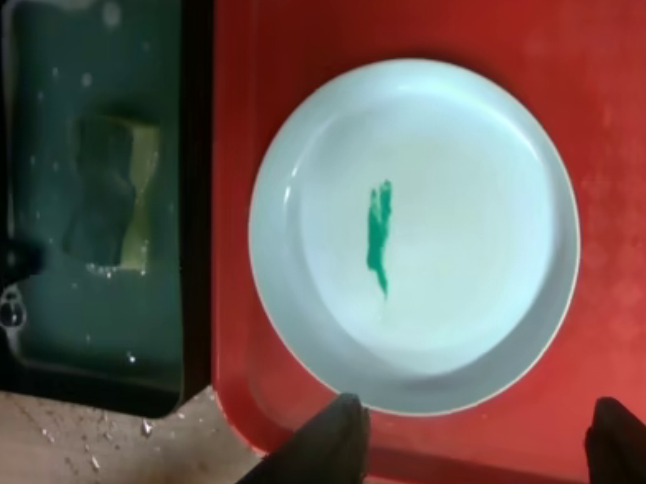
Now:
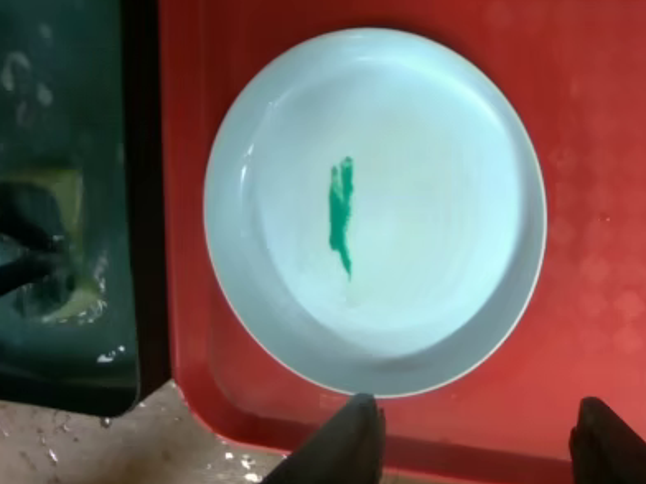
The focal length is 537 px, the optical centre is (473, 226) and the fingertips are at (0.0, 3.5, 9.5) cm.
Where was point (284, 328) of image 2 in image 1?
[320, 344]
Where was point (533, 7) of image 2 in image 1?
[568, 39]
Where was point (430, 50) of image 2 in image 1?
[468, 80]
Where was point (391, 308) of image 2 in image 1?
[425, 328]
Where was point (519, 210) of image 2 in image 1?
[551, 234]
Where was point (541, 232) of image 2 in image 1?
[574, 257]
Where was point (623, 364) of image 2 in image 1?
out of view
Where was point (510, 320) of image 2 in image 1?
[542, 341]
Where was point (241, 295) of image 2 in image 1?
[281, 311]
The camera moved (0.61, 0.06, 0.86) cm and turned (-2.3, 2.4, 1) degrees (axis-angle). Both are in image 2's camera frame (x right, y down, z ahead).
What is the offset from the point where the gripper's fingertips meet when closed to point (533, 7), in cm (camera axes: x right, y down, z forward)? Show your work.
Same point in image 1: (568, 39)
Lens distortion: small
With the camera's turn undone = (568, 39) rotated by (2.3, -2.4, -1) degrees = (543, 14)
Parallax in x = 543 - 533 = 10 px
Pixels from centre = 543 - 473 = 70 px
Depth = (focal length · move right - pixels from centre · move ahead) / parallax = (537 · 0.61 - 70 · 0.86) / 10 = (327.57 - 60.2) / 10 = 267.37 / 10 = 26.7 cm
Right of the camera = (x - centre x) · depth / focal length = (533 - 473) · 26.7 / 537 = 3.0 cm
Down from the camera = (y - centre y) · depth / focal length = (7 - 226) · 26.7 / 537 = -10.9 cm
From the fingertips = (right, down, depth) - fingertips = (3.0, -10.9, 26.7) - (0.0, 3.5, 9.5) = (3.0, -14.4, 17.2) cm
Between the fingers? no
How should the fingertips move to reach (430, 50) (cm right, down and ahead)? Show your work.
Same point in image 1: (468, 80)
Lens distortion: small
With the camera's turn undone = (468, 80) rotated by (2.3, -2.4, -1) degrees = (443, 57)
Parallax in x = 443 - 430 = 13 px
Pixels from centre = 443 - 473 = -30 px
Depth = (focal length · move right - pixels from centre · move ahead) / parallax = (537 · 0.61 - (-30) · 0.86) / 13 = (327.57 - (-25.8)) / 13 = 353.37 / 13 = 27.2 cm
Right of the camera = (x - centre x) · depth / focal length = (430 - 473) · 27.2 / 537 = -2.2 cm
Down from the camera = (y - centre y) · depth / focal length = (50 - 226) · 27.2 / 537 = -8.9 cm
From the fingertips = (right, down, depth) - fingertips = (-2.2, -8.9, 27.2) - (0.0, 3.5, 9.5) = (-2.2, -12.4, 17.7) cm
Between the fingers? no
